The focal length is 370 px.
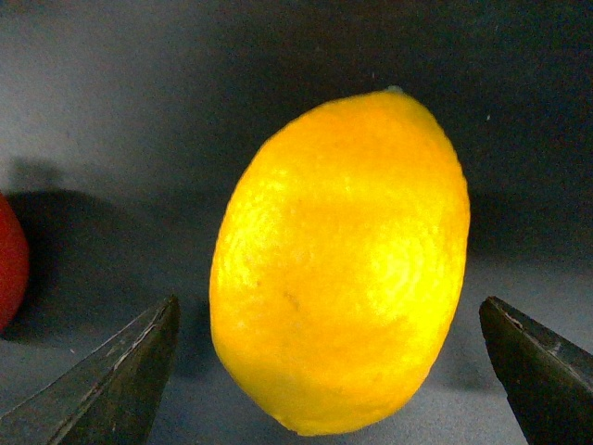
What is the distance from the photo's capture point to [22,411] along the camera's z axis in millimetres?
61

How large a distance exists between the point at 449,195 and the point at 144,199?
10.7 cm

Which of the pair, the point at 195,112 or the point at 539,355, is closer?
the point at 539,355

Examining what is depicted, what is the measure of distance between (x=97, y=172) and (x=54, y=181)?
1.8cm

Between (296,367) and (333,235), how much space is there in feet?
0.088

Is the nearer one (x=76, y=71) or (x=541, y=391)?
(x=541, y=391)

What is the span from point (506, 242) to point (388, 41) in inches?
3.23

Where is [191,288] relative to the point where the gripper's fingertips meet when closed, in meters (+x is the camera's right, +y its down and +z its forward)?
(-0.046, 0.000, 0.033)

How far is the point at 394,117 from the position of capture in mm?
81

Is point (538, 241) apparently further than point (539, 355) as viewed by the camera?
Yes

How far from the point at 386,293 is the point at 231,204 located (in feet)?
0.132

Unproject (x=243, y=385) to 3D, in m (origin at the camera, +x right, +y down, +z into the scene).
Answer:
(-0.012, 0.035, 0.081)

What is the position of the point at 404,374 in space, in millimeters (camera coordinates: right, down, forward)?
(22, 29, 74)

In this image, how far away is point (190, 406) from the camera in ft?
0.420

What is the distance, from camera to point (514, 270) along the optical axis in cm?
12.0

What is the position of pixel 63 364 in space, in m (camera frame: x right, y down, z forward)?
(-0.085, 0.050, 0.133)

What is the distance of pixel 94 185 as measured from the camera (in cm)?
13.9

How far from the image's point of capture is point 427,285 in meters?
0.071

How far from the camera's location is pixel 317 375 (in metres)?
0.071

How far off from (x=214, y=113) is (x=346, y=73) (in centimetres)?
5.1

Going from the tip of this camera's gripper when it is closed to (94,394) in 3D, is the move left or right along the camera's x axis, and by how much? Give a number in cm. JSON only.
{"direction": "left", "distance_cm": 4.4}

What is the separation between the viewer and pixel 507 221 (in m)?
0.123

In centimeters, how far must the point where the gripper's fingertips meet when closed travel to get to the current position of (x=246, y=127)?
7.4

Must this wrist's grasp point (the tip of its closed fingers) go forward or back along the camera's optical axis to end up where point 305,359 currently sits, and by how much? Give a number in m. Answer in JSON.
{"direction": "back", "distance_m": 0.029}

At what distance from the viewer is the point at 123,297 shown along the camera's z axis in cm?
13.6
